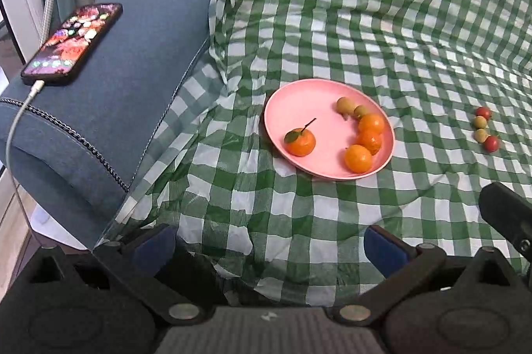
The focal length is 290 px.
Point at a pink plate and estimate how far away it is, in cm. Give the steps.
Pixel: (299, 101)
Edges: (265, 108), (393, 150)
Apparent size = sqrt((393 - 265)^2 + (150 - 108)^2) = 135 px
True size ≈ 19.8 cm
Distance = focal length * true size / apparent size = 290 * 19.8 / 135 = 42.5 cm
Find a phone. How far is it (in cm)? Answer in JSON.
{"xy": [58, 63], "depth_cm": 23.4}
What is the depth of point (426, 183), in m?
0.390
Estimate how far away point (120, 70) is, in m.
0.288
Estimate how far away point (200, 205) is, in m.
0.320
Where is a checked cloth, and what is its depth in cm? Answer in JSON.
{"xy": [423, 4], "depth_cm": 60.7}
